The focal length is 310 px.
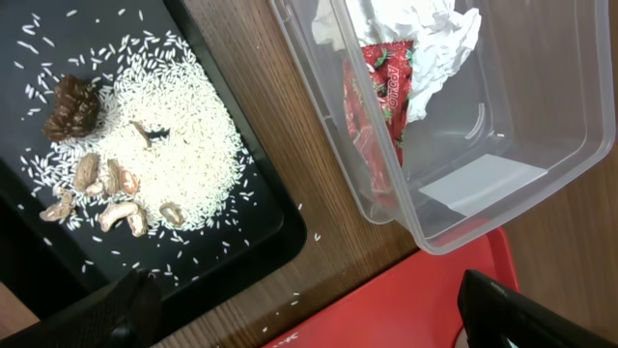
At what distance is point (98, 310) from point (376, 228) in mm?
273

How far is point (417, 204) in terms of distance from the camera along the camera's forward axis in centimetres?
28.3

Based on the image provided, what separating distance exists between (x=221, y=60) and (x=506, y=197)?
24.2 cm

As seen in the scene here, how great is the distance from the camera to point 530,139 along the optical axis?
0.30m

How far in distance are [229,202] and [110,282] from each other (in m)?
0.11

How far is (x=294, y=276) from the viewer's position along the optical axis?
30.0 centimetres

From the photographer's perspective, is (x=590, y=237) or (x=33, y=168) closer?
(x=33, y=168)

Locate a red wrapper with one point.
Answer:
[380, 95]

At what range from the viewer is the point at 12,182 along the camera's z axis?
0.22 meters

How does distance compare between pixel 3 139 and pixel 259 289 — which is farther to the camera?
pixel 259 289

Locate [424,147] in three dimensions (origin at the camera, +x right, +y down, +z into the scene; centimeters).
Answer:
(11.3, -2.8, 31.1)

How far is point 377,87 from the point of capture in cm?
26.2

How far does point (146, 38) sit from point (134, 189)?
4.41 inches

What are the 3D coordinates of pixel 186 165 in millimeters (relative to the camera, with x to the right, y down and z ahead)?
(-98, -8, 249)

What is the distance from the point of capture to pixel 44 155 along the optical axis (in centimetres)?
21.9

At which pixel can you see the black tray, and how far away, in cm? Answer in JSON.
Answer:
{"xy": [146, 156], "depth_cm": 23.8}

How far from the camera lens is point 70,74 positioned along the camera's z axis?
215 mm

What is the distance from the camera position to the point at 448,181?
296 millimetres

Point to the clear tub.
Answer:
(502,116)

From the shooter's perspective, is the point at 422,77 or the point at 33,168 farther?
the point at 422,77
